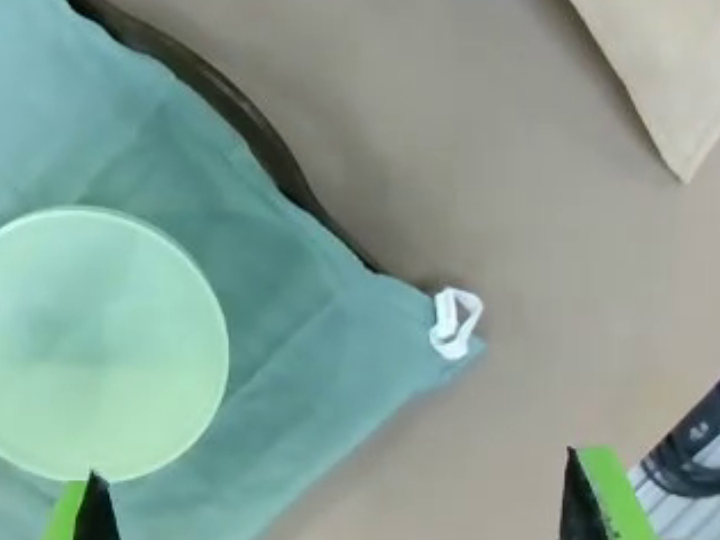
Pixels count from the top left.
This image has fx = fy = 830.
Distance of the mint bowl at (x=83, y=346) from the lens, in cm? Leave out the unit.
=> 30.6
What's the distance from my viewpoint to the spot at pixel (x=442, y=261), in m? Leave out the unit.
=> 0.375
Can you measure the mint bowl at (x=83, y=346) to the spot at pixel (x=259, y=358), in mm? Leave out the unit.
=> 84
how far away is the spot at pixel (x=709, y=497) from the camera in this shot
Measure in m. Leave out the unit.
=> 0.638
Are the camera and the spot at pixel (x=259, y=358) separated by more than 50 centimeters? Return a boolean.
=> false
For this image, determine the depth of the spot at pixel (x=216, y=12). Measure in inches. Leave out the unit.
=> 12.7
